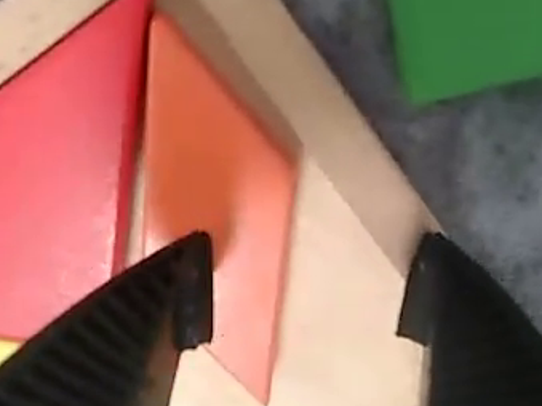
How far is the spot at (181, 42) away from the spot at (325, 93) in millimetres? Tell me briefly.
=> I'd say 24 mm.
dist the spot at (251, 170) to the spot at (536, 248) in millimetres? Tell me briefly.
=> I get 54 mm.
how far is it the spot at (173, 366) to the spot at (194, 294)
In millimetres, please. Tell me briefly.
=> Estimated: 11 mm.
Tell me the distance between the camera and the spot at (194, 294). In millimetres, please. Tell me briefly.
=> 114 mm from the camera.
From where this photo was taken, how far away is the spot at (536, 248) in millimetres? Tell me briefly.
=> 132 mm.
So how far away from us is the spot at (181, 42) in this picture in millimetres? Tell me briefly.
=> Somewhere near 113 mm.
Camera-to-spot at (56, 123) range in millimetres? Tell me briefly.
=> It's 119 mm away.
